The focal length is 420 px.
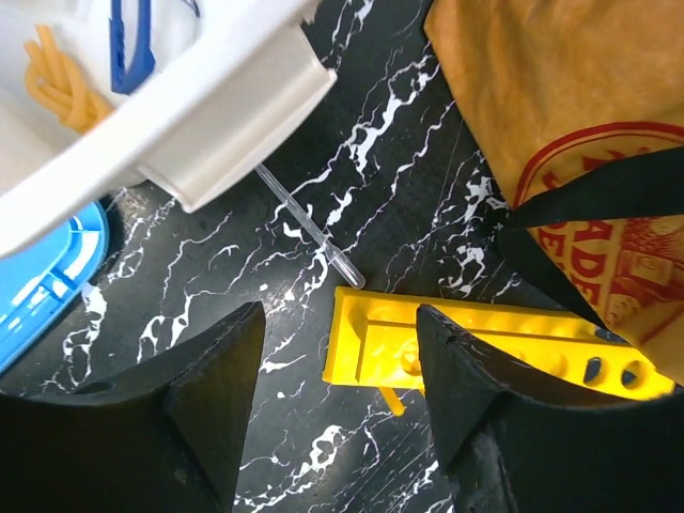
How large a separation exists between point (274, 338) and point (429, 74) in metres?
0.237

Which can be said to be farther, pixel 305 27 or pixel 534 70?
pixel 305 27

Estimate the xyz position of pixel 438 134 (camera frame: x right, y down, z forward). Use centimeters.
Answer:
(7.5, -9.9, 32.6)

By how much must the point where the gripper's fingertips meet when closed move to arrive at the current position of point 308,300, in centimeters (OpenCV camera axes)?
(-2.6, 1.2, 17.9)

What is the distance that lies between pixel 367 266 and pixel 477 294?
0.100 metres

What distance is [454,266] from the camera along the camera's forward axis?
0.346 meters

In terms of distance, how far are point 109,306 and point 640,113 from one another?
1.168 ft

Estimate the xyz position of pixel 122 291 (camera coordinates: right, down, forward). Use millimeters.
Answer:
(-161, 22, 302)

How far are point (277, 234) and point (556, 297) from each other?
22.2 centimetres

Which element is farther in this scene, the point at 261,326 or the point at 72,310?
the point at 72,310

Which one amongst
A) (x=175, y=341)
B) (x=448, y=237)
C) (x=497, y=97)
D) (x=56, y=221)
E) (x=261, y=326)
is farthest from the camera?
(x=448, y=237)

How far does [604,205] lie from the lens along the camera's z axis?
228 millimetres

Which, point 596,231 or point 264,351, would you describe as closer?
point 596,231

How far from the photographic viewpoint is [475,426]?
0.087 meters

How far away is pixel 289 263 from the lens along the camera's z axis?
321 millimetres

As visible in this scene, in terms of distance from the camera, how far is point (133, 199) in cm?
29.4

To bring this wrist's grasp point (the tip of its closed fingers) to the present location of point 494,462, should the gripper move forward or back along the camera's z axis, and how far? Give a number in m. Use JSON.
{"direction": "back", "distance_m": 0.073}

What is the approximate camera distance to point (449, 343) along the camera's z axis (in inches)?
4.20

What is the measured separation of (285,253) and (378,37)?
17.5cm

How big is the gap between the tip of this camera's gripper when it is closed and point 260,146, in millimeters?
73

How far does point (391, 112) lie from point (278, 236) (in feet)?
0.419

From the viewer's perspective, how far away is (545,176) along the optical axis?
28.3 centimetres

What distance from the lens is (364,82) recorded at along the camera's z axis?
310 mm

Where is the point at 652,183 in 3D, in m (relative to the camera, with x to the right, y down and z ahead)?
(0.150, -0.038, 0.200)

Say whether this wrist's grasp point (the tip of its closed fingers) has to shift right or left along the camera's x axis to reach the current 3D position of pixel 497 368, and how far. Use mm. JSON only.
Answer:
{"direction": "right", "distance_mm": 35}

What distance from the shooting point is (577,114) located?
238mm

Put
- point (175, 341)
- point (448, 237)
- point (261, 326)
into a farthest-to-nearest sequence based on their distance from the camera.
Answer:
point (448, 237) → point (175, 341) → point (261, 326)
